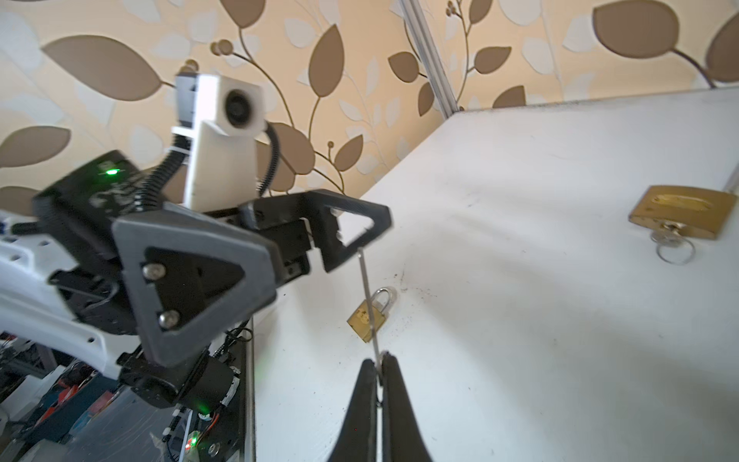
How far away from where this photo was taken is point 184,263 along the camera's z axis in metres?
0.121

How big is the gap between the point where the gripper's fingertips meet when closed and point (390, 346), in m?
0.242

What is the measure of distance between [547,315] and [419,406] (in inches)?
5.88

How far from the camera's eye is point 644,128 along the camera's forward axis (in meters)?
0.344

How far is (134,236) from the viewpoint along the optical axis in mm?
109

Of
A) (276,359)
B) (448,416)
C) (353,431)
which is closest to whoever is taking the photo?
(353,431)

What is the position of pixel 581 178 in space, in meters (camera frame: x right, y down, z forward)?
(0.268, -0.057, 0.342)

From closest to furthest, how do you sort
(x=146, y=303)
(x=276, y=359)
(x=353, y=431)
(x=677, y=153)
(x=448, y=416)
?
(x=353, y=431)
(x=146, y=303)
(x=448, y=416)
(x=677, y=153)
(x=276, y=359)

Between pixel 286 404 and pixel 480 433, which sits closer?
pixel 480 433

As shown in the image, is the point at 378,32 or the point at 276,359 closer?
the point at 276,359

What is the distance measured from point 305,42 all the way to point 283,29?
0.164ft

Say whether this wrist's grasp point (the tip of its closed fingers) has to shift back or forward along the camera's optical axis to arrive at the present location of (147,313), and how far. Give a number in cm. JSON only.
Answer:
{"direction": "forward", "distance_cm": 1.9}

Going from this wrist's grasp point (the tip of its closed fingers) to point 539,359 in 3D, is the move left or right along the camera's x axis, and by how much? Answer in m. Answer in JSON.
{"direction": "right", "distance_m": 0.143}

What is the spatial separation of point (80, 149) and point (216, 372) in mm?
477

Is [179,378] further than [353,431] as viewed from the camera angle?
Yes

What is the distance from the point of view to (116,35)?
46.7 cm

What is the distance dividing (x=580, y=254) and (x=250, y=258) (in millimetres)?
315

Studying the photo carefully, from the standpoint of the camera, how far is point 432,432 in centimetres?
23.3

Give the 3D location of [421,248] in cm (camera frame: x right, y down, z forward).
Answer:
(6.8, 3.6, 41.4)

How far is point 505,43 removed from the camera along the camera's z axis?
0.539 metres

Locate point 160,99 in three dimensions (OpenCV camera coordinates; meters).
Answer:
(-0.437, -0.232, 0.515)

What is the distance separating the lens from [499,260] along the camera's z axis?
0.321 meters

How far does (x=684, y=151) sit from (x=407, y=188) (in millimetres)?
399

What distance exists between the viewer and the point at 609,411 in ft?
0.606

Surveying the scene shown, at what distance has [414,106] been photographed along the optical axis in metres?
0.755

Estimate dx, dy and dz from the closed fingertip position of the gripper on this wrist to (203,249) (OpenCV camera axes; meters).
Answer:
(-0.070, -0.041, 0.010)

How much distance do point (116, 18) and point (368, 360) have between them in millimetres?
711
